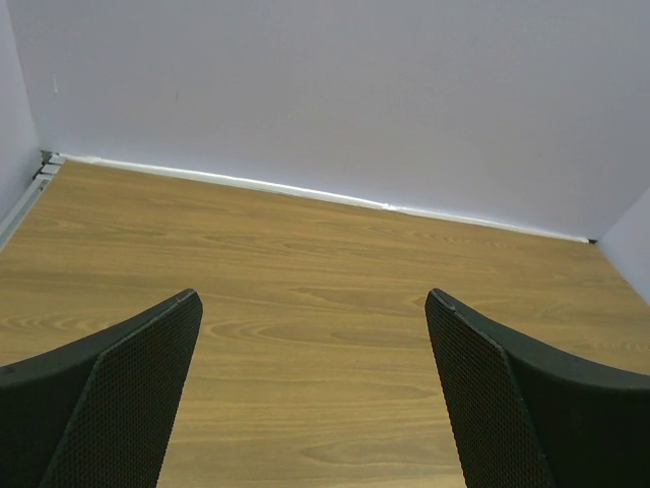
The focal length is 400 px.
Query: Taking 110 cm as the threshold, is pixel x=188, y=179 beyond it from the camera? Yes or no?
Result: no
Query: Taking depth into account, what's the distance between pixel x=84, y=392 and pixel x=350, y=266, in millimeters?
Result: around 556 mm
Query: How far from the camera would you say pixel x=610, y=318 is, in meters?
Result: around 0.723 m
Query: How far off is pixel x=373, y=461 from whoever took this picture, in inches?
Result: around 16.2 in
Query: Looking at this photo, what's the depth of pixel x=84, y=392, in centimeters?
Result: around 8.0 cm
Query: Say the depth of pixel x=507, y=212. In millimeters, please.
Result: around 872 mm
